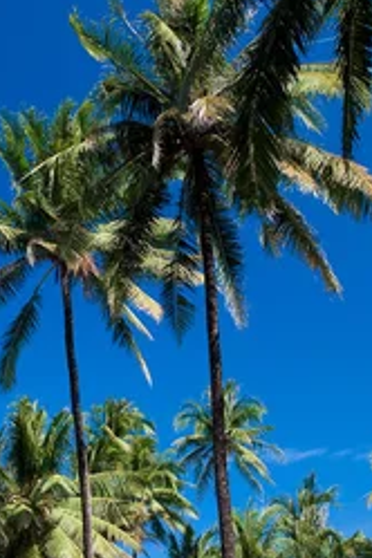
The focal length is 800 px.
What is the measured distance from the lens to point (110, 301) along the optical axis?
1740cm

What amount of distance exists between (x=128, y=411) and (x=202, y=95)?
67.5ft

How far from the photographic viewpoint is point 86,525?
1700cm

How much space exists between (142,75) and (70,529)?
12.0 m

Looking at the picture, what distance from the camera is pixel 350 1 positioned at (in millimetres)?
11065

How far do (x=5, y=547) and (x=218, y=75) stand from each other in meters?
13.7

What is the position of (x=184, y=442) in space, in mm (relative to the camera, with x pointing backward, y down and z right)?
(-34916, 7206, -93)

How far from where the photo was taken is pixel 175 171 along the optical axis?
15.6m

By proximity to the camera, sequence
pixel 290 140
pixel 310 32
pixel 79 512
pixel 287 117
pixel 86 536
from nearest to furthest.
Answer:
pixel 310 32 < pixel 287 117 < pixel 290 140 < pixel 86 536 < pixel 79 512

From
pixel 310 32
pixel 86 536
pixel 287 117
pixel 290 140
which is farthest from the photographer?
pixel 86 536

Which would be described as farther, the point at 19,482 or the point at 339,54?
the point at 19,482

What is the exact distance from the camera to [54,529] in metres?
20.3

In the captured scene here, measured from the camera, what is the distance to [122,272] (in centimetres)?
1620

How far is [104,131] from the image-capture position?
15135 mm

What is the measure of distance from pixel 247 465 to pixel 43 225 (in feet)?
62.6

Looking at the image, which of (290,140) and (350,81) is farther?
(290,140)

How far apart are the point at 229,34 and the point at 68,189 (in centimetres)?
861

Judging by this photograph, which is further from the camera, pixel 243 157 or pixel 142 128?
pixel 142 128

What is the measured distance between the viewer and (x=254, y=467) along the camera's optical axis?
34708 mm

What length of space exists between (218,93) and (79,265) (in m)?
6.12

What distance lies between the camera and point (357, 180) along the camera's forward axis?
13.4 m

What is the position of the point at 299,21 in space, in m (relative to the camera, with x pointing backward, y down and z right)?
(-10.14, -3.16, 1.37)

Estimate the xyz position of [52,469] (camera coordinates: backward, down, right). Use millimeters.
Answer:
(-22324, 5445, -3820)
